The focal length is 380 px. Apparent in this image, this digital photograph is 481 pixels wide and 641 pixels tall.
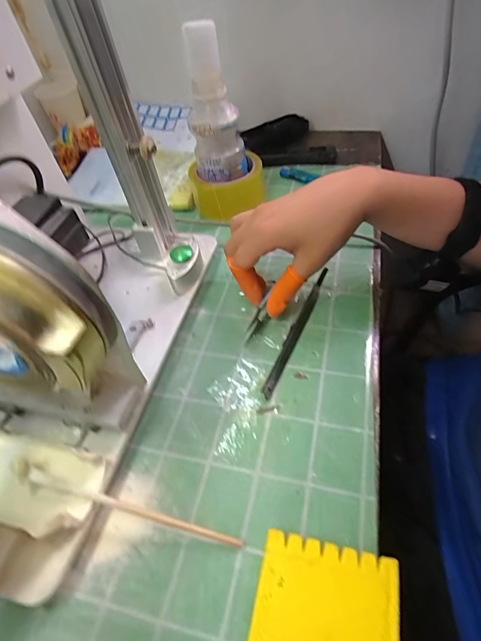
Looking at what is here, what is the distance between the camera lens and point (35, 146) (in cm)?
37.2

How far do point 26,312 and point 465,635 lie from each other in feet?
1.242

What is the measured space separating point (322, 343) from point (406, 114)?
42.8 centimetres

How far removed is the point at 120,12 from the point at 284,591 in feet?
2.420

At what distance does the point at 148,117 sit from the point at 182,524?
624 mm

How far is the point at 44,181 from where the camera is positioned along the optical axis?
1.300 feet

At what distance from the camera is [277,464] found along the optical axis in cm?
29.7

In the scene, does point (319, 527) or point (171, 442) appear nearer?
point (319, 527)

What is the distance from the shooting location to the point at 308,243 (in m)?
0.328

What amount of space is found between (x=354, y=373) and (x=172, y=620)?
0.215 metres

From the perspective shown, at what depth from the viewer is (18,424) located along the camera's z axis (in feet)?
1.069

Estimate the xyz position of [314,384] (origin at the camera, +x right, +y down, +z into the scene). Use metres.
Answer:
(0.065, 0.055, 0.334)

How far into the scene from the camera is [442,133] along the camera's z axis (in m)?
0.566

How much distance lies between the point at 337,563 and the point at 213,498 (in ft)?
0.309

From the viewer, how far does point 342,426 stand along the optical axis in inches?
12.05

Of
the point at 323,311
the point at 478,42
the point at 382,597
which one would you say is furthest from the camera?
the point at 478,42

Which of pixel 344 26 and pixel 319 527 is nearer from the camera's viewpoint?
pixel 319 527

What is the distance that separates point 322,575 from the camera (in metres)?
0.241

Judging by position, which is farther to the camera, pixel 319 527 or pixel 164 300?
pixel 164 300

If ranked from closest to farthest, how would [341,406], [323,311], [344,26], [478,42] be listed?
[341,406] → [323,311] → [478,42] → [344,26]

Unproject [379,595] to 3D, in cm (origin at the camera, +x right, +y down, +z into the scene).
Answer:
(8.2, 16.1, 23.1)

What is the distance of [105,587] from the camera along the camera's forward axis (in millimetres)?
263

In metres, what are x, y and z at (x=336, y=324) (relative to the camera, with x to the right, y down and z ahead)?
(0.094, 0.003, 0.368)
